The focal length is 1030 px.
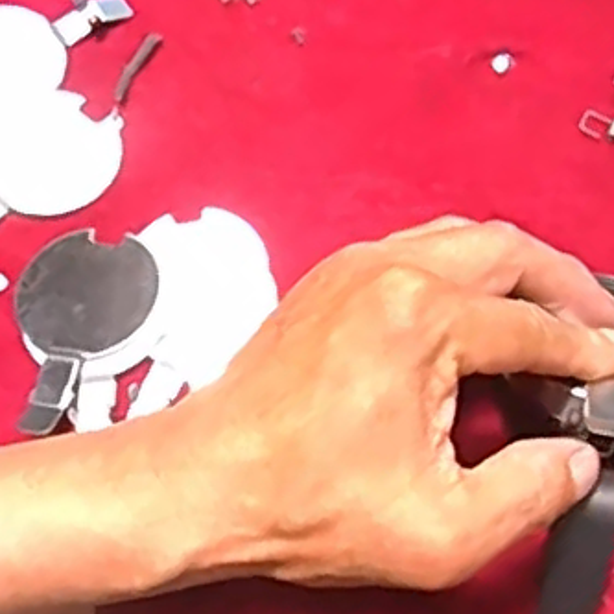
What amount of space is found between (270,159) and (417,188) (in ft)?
0.204

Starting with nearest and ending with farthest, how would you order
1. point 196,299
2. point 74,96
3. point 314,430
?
point 314,430 < point 196,299 < point 74,96

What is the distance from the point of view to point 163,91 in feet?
1.449

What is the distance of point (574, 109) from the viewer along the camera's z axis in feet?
1.412

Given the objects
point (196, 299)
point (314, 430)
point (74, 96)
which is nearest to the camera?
point (314, 430)

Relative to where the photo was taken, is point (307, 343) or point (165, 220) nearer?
point (307, 343)

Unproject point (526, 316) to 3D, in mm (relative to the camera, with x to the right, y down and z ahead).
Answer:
(66, 3, 306)

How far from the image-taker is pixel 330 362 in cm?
29.2

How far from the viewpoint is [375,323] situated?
289mm

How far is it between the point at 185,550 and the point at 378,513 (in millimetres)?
58

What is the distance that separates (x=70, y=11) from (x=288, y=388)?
0.782ft

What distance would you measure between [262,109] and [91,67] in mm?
77

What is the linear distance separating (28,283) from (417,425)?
0.189 metres

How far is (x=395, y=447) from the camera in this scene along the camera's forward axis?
28.3 centimetres

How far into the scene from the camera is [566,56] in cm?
43.9

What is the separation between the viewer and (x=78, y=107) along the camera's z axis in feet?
1.448

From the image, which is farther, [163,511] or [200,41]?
[200,41]

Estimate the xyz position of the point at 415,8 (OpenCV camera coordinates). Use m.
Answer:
(0.048, -0.133, 0.454)

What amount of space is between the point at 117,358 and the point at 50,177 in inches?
3.38

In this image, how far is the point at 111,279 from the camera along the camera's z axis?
40.5cm

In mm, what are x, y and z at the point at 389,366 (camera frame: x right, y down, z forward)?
(23, 16, 286)

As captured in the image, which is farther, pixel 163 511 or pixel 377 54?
pixel 377 54

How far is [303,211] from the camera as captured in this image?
0.420m
